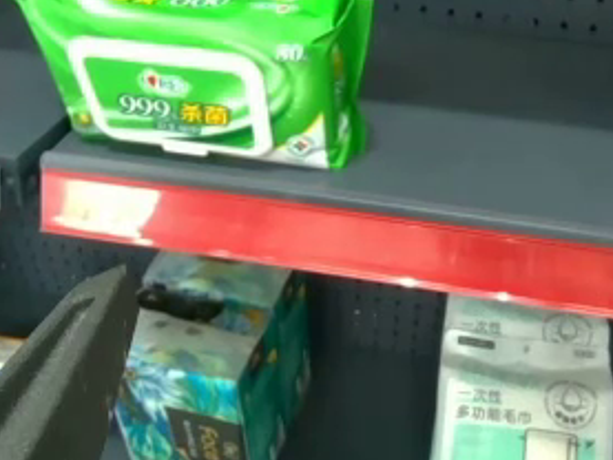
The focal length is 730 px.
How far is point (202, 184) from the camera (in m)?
0.42
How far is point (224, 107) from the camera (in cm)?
40.1
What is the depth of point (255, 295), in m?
0.65
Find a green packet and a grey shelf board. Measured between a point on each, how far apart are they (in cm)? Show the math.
Green packet: pixel (204, 60), depth: about 38.2 cm
Grey shelf board: pixel (598, 144), depth: about 48.5 cm
Offset across the image: about 24.0 cm
Depth offset = 48.5 - 38.2 = 10.3 cm
Straight-line distance = sqrt(offset across the image^2 + depth offset^2) = sqrt(24.0^2 + 10.3^2) = 26.1 cm
